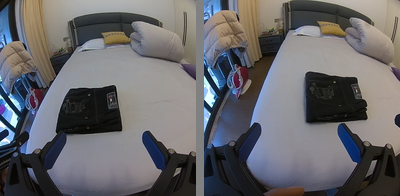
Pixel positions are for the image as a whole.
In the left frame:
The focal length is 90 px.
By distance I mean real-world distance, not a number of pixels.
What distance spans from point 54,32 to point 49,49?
43.6 centimetres

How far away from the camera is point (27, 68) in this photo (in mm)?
917

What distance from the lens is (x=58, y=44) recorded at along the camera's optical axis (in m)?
1.844

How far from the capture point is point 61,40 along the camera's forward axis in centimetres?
180.3

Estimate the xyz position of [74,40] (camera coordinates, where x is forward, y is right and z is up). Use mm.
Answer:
(1789, -532, 1296)

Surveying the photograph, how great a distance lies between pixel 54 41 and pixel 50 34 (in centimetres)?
21.8

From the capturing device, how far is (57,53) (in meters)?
1.882

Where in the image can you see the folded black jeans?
[89, 110]

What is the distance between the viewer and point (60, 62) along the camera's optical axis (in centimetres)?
184.1

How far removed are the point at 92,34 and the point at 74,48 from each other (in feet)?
1.683

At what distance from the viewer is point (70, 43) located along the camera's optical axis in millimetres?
1865

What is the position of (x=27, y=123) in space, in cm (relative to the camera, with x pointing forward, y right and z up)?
(137.6, -134.7, -44.1)

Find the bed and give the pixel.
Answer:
(149,105)

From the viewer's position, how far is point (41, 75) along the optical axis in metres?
1.644

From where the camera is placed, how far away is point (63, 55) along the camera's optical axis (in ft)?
5.748

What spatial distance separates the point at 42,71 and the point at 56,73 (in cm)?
45.7
